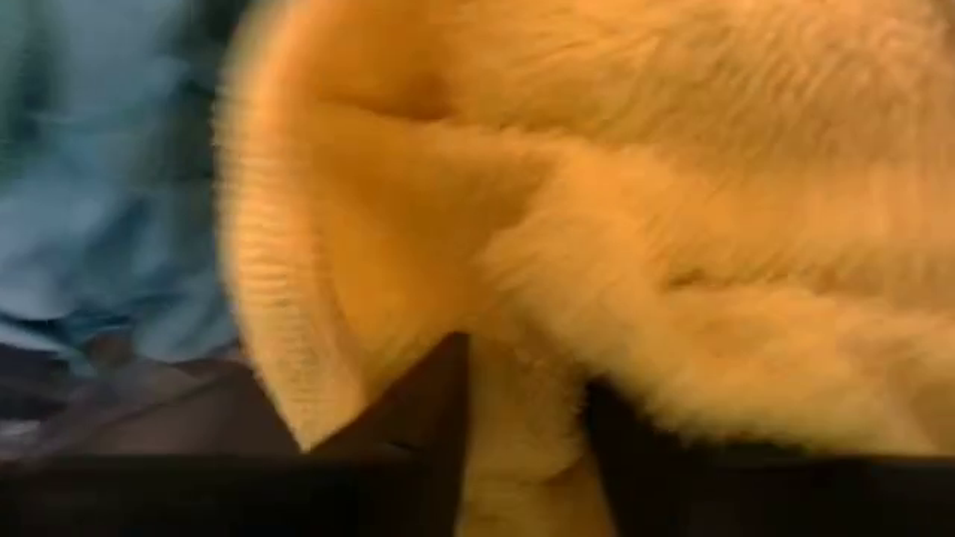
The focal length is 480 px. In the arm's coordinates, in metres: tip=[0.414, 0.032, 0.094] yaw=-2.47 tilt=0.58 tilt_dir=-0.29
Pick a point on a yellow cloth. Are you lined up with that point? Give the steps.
Yellow cloth: pixel (621, 184)
Spot straight below the gripper: (524, 353)
Error right in the picture ≈ 0.023 m
Error up in the picture ≈ 0.033 m
Picture right, in the arm's axes = (cos(yaw), sin(yaw)) = (cos(-2.47), sin(-2.47)) = (-0.783, -0.622)
Picture up, in the arm's axes = (-sin(yaw), cos(yaw)) = (0.622, -0.783)
Move = error right × picture right + error up × picture up = 0.023 × (-0.783, -0.622) + 0.033 × (0.622, -0.783) = (0.003, -0.040) m
Goal = tip + move = (0.414, 0.032) + (0.003, -0.040) = (0.417, -0.008) m
Length of the move = √(0.003² + (-0.040)²) = 0.040 m
Lined up (within 0.02 m)? 0.040 ≥ 0.02, so no
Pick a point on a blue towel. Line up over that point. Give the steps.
Blue towel: pixel (108, 60)
Spot straight below the gripper: (524, 353)
Error right in the picture ≈ -0.105 m
Error up in the picture ≈ 0.076 m
Picture right, in the arm's axes = (cos(yaw), sin(yaw)) = (cos(-2.47), sin(-2.47)) = (-0.783, -0.622)
Picture up, in the arm's axes = (-sin(yaw), cos(yaw)) = (0.622, -0.783)
Move = error right × picture right + error up × picture up = -0.105 × (-0.783, -0.622) + 0.076 × (0.622, -0.783) = (0.129, 0.006) m
Goal = tip + move = (0.414, 0.032) + (0.129, 0.006) = (0.543, 0.038) m
Length of the move = √(0.129² + 0.006²) = 0.129 m
Lined up to begin with (within 0.02 m)? 0.129 ≥ 0.02, so no
